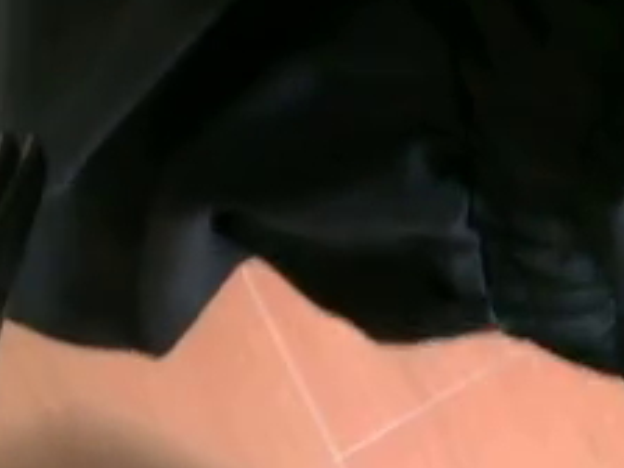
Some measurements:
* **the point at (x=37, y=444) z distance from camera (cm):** 113.3
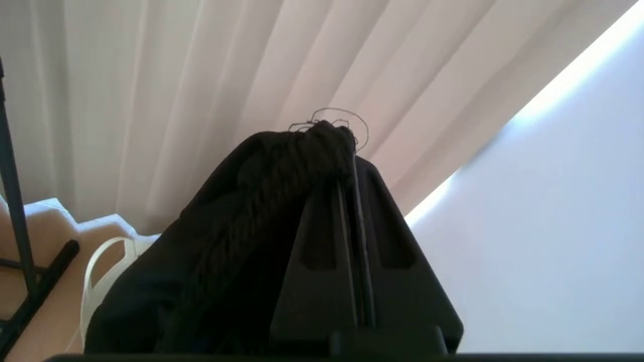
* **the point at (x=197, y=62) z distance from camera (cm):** 74.3
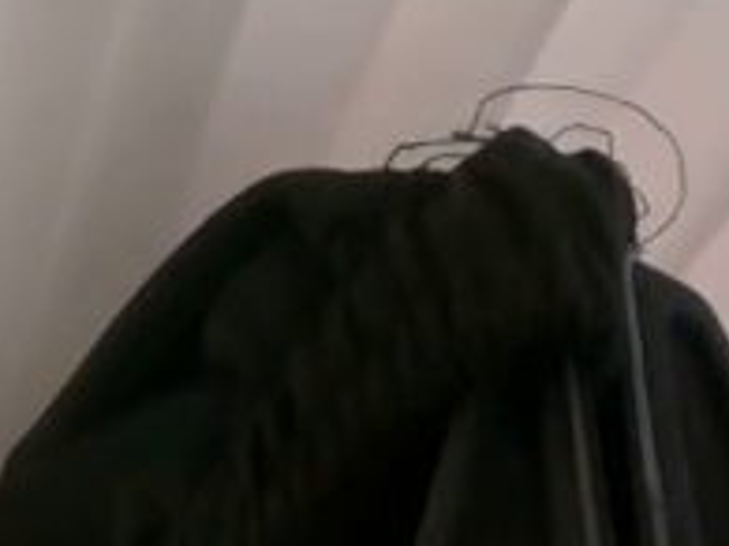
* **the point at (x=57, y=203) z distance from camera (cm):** 93.9
